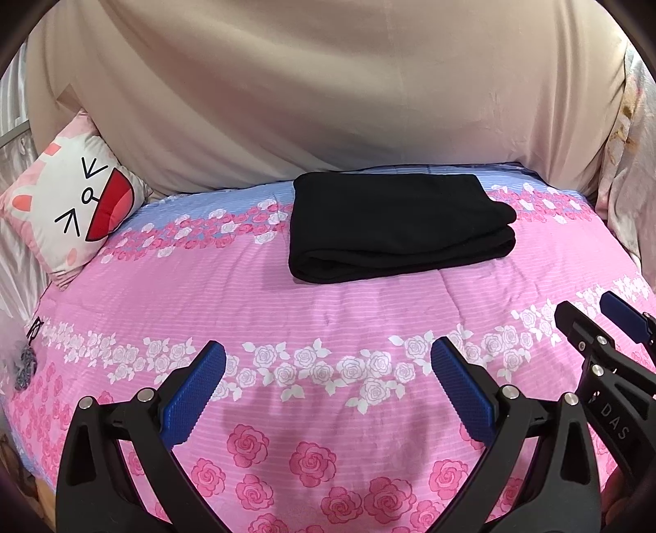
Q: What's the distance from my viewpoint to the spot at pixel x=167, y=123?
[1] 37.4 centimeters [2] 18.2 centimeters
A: 1
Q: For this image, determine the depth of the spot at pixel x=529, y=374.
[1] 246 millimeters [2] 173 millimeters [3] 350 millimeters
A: 2
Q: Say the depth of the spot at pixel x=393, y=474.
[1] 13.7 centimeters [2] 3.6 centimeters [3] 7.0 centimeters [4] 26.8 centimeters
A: 1
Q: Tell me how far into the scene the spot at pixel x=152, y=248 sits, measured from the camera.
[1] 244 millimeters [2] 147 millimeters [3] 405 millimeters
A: 3
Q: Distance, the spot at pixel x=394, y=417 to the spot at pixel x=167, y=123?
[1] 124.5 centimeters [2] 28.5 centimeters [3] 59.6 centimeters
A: 3
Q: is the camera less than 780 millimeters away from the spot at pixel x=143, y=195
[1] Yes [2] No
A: 1
